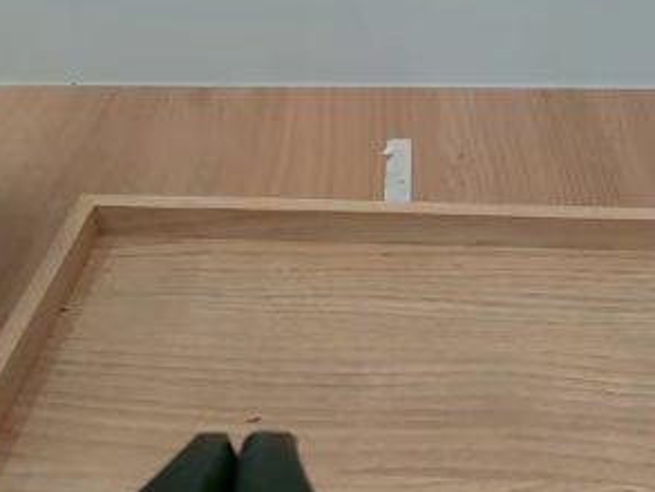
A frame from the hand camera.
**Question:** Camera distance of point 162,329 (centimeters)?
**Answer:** 31.3

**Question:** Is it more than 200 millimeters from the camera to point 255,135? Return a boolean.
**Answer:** true

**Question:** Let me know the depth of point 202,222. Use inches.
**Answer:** 13.8

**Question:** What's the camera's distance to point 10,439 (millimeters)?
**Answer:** 274

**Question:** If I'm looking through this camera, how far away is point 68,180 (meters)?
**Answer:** 0.414

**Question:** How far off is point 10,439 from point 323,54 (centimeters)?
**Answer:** 27.7

